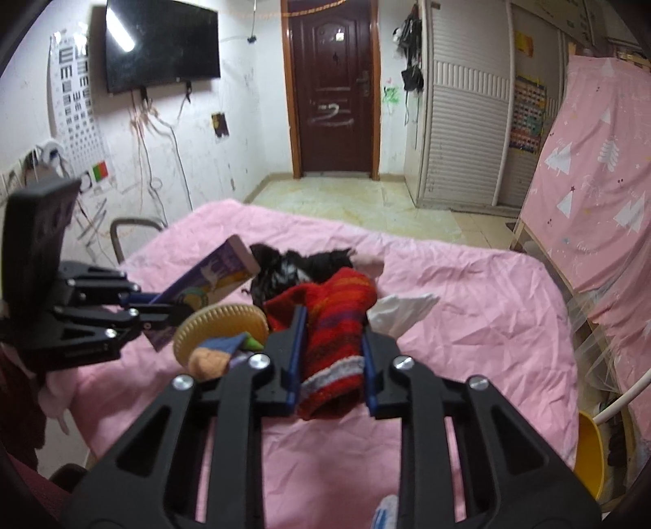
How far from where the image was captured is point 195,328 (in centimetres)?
14.5

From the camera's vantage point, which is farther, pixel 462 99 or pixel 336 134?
pixel 336 134

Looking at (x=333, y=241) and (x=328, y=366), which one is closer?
(x=328, y=366)

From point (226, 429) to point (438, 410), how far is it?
0.058 meters

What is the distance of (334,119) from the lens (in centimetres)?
221.7

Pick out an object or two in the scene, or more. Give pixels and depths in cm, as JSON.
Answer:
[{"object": "red striped sock", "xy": [329, 321], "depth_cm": 9.6}]

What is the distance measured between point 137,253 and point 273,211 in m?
0.235

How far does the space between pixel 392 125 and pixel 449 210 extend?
0.991 m

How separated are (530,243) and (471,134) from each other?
930mm

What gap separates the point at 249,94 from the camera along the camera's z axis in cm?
187.8

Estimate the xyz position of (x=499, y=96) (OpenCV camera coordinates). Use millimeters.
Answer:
(1304, -1229, 1288)

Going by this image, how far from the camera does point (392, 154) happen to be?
2.341 m

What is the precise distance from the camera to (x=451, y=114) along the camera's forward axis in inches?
58.47

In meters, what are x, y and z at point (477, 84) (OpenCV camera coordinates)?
(1.094, -1.275, 1.284)

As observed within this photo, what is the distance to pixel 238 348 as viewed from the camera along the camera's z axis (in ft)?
0.474

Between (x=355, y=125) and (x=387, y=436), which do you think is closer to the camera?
(x=387, y=436)

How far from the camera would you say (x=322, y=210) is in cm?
200.2

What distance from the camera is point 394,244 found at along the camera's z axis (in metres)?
0.297
